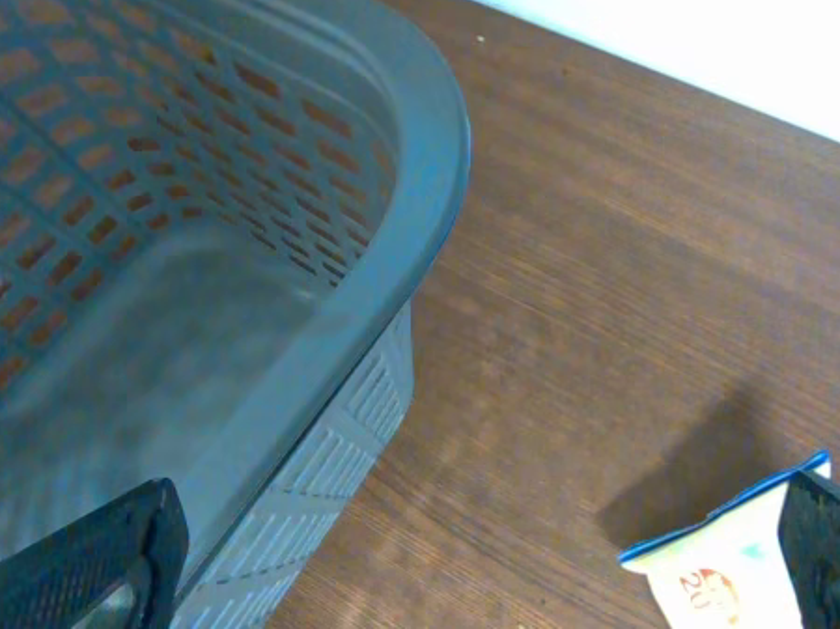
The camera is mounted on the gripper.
How far is the grey basket at x=170, y=237 from my fingertips?
About 43.0 cm
How far is the bag at x=728, y=555 from my fingertips?
About 32.1 cm
